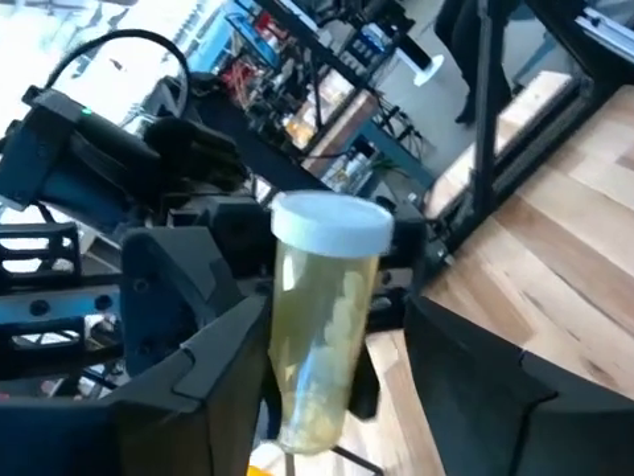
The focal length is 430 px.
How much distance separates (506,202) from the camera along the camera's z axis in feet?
1.962

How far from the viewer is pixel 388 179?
2.537 meters

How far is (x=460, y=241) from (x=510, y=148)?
0.488 feet

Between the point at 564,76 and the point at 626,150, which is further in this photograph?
the point at 564,76

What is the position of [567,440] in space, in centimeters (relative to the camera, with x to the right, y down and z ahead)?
(3.0, 2.5, 5.2)

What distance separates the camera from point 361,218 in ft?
0.312

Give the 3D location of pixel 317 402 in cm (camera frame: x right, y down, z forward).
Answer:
(0.0, 4.1, 10.6)

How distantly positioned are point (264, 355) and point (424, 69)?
3599mm

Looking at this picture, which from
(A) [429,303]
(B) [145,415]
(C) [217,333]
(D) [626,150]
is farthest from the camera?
(D) [626,150]

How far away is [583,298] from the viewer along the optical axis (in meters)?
0.426

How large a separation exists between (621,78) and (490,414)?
0.621 meters

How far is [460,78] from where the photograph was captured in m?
2.906

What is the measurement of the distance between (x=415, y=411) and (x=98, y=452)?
1.755ft

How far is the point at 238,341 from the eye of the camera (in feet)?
0.252

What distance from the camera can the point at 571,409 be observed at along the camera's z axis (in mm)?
56

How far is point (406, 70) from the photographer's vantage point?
11.098ft

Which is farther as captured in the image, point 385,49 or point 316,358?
point 385,49
